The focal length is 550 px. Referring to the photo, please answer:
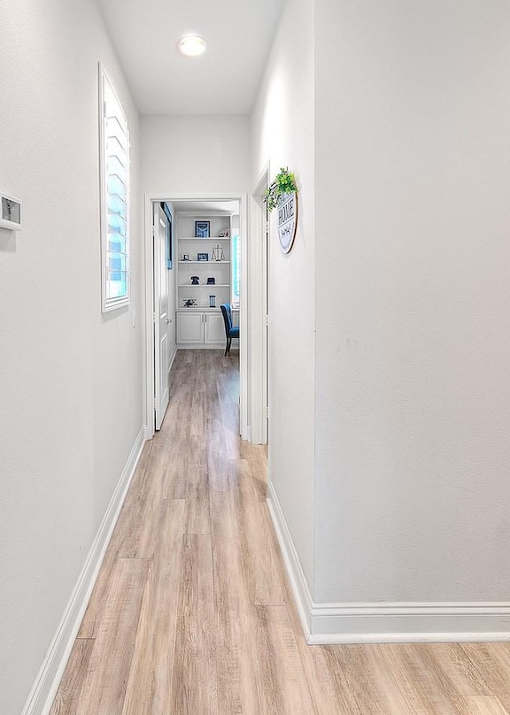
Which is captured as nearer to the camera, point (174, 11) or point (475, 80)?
point (475, 80)

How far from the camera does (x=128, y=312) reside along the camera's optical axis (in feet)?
12.2

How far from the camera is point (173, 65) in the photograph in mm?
3345

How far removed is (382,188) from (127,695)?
186 cm

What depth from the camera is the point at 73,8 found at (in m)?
2.11

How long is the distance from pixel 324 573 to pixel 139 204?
3.24m

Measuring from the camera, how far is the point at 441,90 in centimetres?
192

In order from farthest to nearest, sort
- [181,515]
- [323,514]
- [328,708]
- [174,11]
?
[181,515]
[174,11]
[323,514]
[328,708]

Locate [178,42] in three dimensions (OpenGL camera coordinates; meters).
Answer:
(-0.42, 1.74, -3.01)

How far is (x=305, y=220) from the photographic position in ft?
6.87

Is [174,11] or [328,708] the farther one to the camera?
[174,11]

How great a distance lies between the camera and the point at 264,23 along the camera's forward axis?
2.81 m

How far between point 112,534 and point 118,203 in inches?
72.6

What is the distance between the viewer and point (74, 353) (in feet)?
6.93

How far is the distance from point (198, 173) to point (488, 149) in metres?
2.89

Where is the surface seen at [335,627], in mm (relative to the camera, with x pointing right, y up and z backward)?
(291, -983, -2012)

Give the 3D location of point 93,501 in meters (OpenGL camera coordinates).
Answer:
(-0.73, -0.65, -2.46)

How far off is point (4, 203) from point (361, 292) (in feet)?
3.86

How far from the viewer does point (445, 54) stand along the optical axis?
1.91m

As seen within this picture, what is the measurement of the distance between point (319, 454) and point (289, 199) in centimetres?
111

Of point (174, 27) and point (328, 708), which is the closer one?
point (328, 708)

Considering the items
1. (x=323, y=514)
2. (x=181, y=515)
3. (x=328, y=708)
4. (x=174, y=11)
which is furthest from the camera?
(x=181, y=515)

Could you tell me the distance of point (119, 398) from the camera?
330 cm
